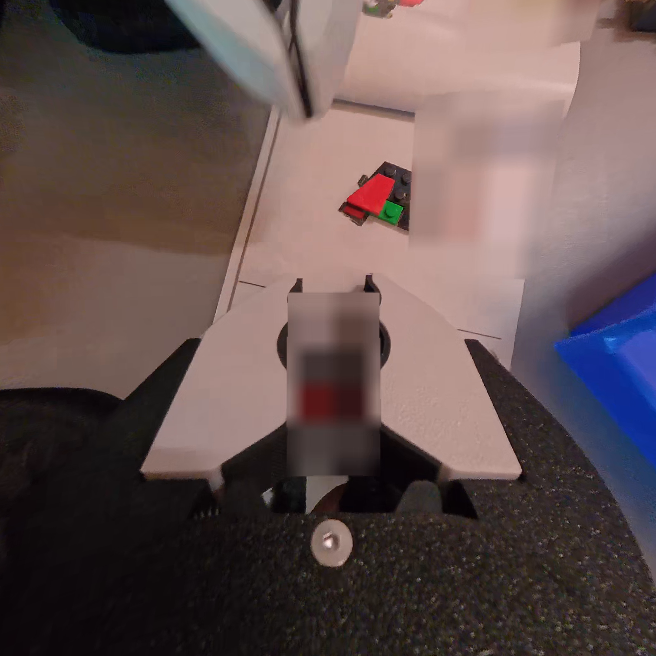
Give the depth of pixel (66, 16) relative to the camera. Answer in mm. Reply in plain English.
Pixel (66, 16) lies at roughly 162 mm from the camera.

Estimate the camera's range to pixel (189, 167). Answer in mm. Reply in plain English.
The distance between the lens and pixel (189, 167) is 163 mm.

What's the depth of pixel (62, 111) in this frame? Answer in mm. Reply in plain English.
Looking through the camera, pixel (62, 111) is about 172 mm away.

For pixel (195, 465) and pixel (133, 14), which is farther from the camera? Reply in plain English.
Seen from the camera, of pixel (195, 465) and pixel (133, 14) the further one is pixel (133, 14).

